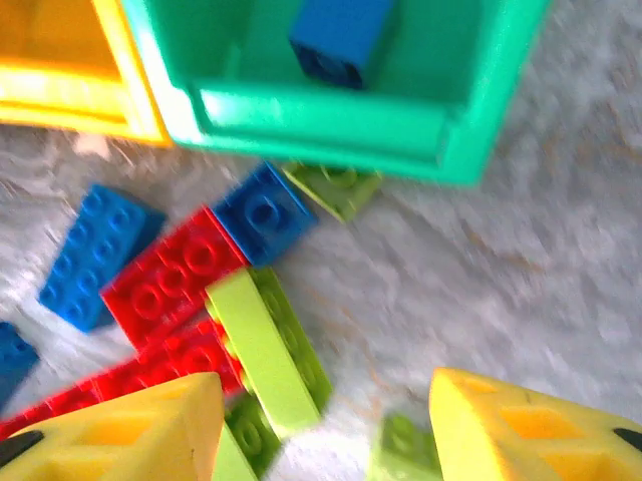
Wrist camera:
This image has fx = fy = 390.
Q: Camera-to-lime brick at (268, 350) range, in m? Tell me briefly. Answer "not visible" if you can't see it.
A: About 0.149 m from the camera.
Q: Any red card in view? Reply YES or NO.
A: NO
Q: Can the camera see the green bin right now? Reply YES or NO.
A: YES
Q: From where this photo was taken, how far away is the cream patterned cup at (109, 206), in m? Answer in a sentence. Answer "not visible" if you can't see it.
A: not visible
